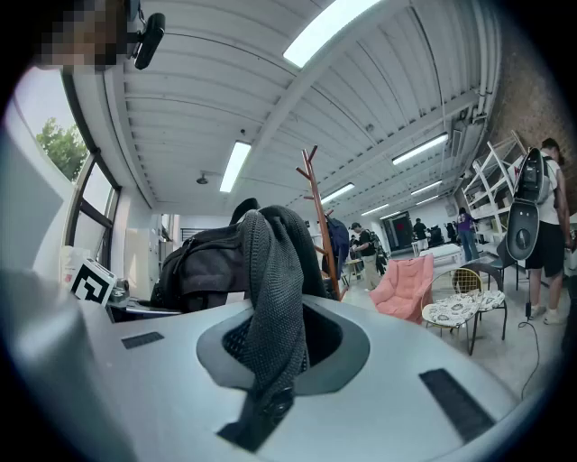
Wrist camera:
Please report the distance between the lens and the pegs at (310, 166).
about 69 cm
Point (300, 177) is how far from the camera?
about 296 cm
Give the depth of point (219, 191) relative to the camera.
about 293 cm
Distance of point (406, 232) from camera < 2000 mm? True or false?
false
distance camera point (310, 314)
about 8 cm
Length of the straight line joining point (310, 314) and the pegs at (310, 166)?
about 73 cm
